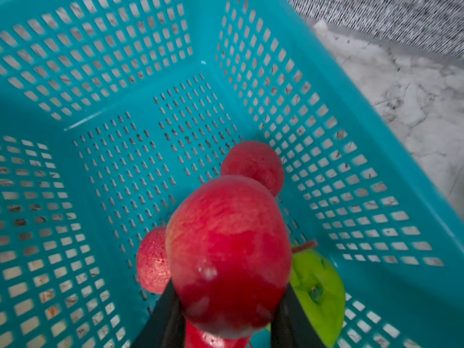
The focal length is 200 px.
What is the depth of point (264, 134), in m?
0.227
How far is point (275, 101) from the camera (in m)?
0.193
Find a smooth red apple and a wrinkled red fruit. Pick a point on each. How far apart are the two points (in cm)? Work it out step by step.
Smooth red apple: at (152, 266), depth: about 15.1 cm
Wrinkled red fruit: at (228, 245), depth: about 6.3 cm
Difference in the image plane: about 7.4 cm
Depth difference = 15.1 - 6.3 = 8.8 cm
Distance = sqrt(difference in the image plane^2 + depth difference^2) = sqrt(7.4^2 + 8.8^2) = 11.5 cm
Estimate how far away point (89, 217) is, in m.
0.200
